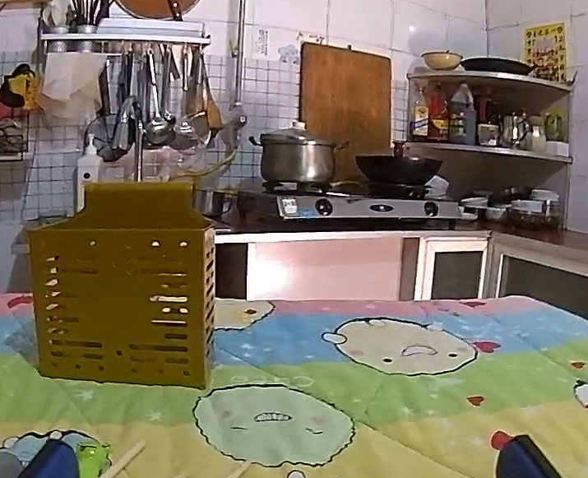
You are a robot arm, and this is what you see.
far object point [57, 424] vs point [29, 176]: point [29, 176]
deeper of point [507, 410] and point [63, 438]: point [507, 410]
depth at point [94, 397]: 35.9 centimeters
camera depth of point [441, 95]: 216.4 centimeters
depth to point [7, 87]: 132.0 centimeters
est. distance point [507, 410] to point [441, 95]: 204.2 centimeters
